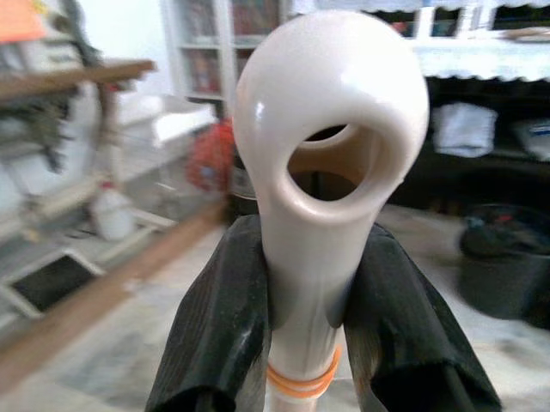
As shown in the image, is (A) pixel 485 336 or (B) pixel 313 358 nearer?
(B) pixel 313 358

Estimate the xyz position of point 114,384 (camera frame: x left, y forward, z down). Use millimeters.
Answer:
(417, 891, 463)

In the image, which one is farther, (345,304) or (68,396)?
(68,396)

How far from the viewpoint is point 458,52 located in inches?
41.38

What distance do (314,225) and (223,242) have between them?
4.9 cm

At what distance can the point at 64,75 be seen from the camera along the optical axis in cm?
96.4

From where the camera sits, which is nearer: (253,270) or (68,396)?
(253,270)

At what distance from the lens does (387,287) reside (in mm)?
63

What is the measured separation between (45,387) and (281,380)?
1072mm

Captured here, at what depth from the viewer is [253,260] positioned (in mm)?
72

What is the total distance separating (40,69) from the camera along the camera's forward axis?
37.89 inches

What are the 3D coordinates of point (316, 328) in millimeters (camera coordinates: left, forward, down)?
(-9, 80, 28)

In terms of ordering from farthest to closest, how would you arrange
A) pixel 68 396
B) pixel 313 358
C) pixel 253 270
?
pixel 68 396 > pixel 313 358 > pixel 253 270

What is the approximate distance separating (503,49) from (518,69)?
7.4cm

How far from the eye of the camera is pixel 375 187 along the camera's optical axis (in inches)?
2.38

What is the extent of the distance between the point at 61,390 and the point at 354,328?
3.563 ft

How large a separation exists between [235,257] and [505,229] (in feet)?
3.60

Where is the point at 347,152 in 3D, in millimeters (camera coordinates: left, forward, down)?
(-12, 61, -9)

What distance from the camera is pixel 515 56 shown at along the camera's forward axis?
1.00 m

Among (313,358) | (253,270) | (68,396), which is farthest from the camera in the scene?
(68,396)

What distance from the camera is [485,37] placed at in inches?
42.62

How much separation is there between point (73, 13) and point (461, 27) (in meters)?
1.18

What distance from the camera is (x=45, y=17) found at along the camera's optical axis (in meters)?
0.95
